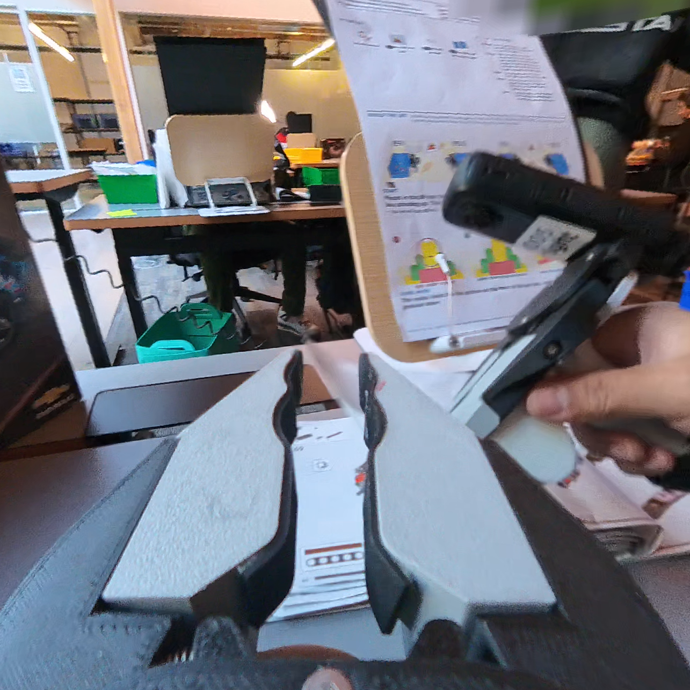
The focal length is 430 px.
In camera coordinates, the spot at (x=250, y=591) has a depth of 6.4 cm.
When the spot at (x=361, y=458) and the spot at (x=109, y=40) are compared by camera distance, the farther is the spot at (x=109, y=40).
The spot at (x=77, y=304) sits 177.9 cm from the camera.
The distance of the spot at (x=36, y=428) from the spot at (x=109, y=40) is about 625.4 cm.
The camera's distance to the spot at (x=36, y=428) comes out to 41.4 cm.
